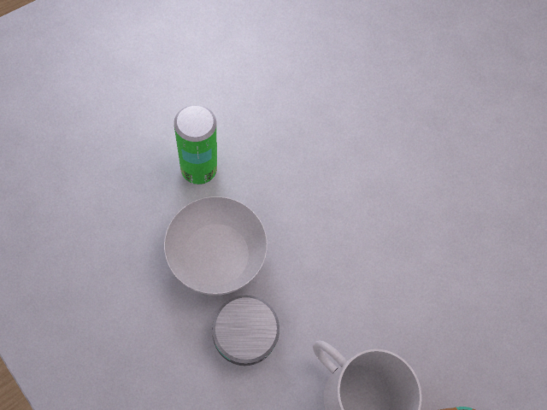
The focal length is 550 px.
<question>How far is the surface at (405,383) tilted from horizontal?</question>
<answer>89 deg</answer>
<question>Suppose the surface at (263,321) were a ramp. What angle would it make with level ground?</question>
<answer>0 deg</answer>
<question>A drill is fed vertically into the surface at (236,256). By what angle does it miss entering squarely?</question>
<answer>0 deg</answer>
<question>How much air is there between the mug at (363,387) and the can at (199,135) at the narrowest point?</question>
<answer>0.273m</answer>
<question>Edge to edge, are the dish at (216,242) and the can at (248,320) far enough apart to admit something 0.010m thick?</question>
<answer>No</answer>
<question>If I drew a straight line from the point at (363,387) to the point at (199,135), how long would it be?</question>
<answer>0.381m</answer>
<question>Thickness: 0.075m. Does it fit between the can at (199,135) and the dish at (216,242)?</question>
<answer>No</answer>
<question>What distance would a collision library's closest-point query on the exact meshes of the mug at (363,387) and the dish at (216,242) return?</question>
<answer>0.111m</answer>
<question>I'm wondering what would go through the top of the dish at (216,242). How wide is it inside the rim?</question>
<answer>0.131m</answer>
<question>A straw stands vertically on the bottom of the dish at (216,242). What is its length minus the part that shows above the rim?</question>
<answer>0.046m</answer>
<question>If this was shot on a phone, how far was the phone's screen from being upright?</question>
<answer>67 deg</answer>
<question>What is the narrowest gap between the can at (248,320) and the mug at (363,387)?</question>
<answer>0.045m</answer>
